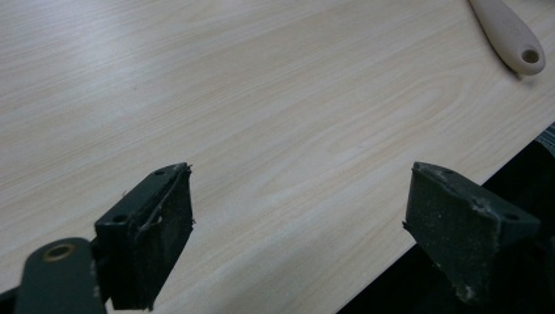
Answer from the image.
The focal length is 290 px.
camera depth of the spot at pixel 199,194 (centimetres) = 15.6
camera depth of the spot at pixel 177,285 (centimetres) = 13.1
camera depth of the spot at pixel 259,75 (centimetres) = 21.1
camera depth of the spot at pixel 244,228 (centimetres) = 14.7
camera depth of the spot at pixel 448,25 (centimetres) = 25.3
